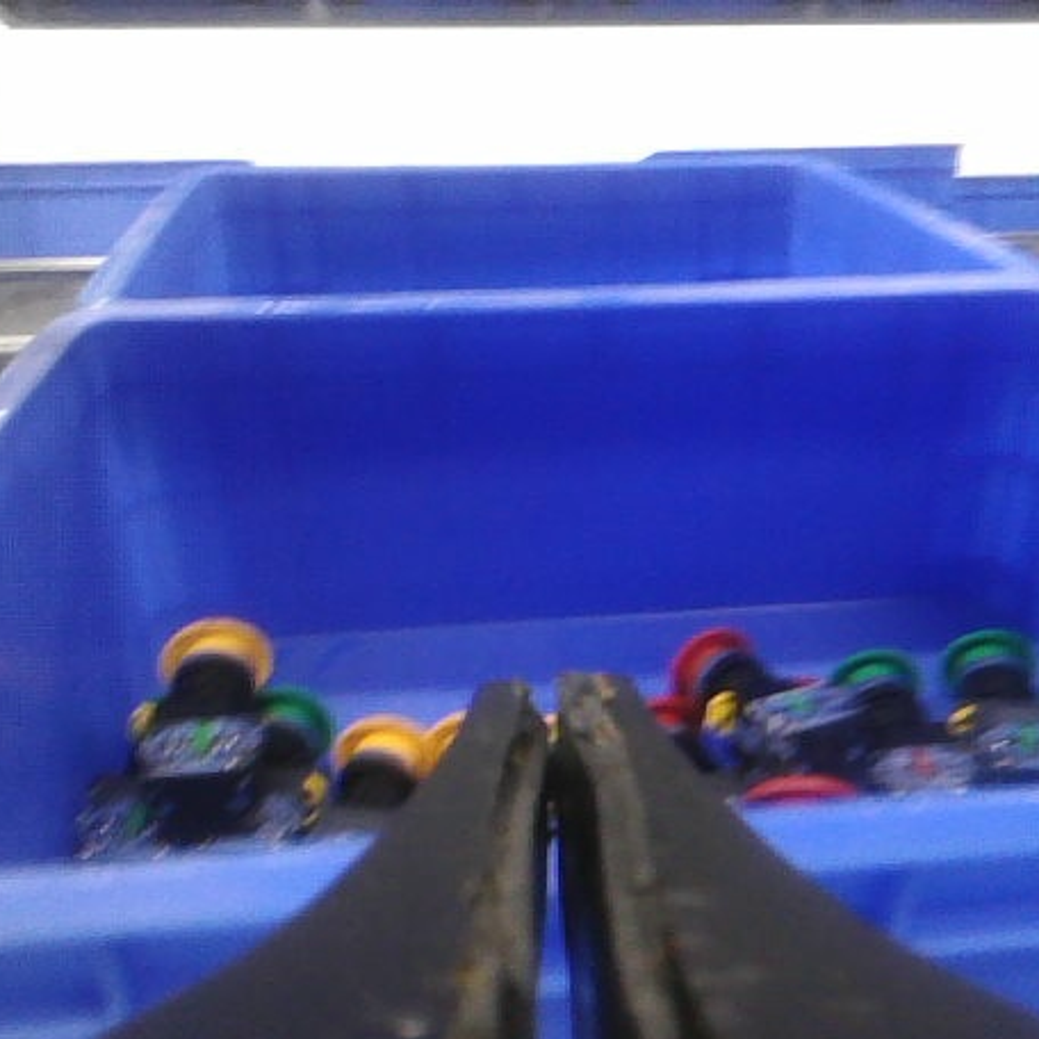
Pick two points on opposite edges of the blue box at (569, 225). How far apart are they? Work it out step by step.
Real span ≈ 43.8 cm
Edge pixels: (129, 236), (942, 217)
Apparent span = √((942 - 129)² + (236 - 217)²) = 813 px
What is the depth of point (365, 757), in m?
0.403
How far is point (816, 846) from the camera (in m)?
0.191
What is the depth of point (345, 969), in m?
0.063
